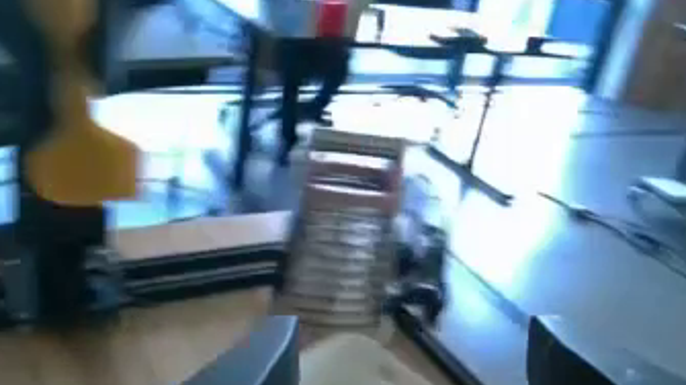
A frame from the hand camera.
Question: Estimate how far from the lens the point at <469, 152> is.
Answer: 389.7 centimetres

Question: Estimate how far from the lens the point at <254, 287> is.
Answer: 87.6 centimetres

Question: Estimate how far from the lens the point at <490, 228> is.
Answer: 318.4 centimetres

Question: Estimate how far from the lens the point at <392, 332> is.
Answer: 82.5 centimetres

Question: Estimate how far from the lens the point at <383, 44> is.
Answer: 288.9 centimetres

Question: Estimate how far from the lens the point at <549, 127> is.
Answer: 475.7 centimetres

